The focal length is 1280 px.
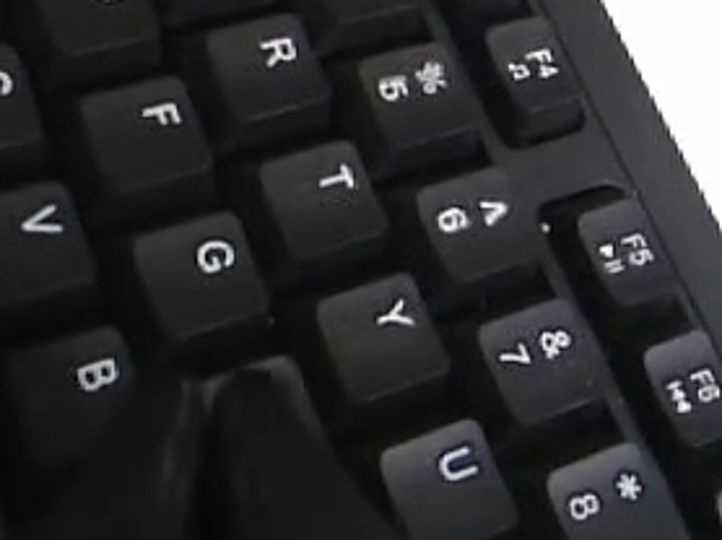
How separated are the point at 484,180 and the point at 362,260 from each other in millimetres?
21

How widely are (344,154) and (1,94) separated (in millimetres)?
44

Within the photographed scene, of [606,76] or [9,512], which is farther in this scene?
[606,76]

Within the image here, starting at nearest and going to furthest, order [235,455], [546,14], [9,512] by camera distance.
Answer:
[235,455] → [9,512] → [546,14]

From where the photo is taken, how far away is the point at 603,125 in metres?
0.185

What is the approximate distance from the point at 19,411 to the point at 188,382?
0.035m

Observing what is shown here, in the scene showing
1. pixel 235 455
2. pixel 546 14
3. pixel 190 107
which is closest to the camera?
pixel 235 455

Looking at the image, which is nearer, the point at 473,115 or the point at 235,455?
the point at 235,455

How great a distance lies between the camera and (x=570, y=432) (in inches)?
6.59

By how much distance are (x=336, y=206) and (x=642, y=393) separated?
46mm

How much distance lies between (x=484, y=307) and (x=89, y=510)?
3.49 inches

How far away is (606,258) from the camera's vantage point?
175mm

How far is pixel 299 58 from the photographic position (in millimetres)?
167

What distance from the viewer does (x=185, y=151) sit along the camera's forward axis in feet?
0.512

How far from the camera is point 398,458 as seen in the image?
154 mm

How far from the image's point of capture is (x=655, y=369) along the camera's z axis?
17.1 centimetres

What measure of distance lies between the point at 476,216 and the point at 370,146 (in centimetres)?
1.6

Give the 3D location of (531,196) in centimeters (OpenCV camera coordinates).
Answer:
(2.3, -1.0, 17.8)

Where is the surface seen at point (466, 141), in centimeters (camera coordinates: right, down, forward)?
(1.4, -1.7, 17.4)

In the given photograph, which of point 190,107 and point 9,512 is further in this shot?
point 190,107

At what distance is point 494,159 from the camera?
0.582ft

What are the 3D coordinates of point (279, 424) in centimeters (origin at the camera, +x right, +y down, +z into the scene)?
(-0.7, 1.2, 10.4)

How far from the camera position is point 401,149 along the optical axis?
0.552 feet
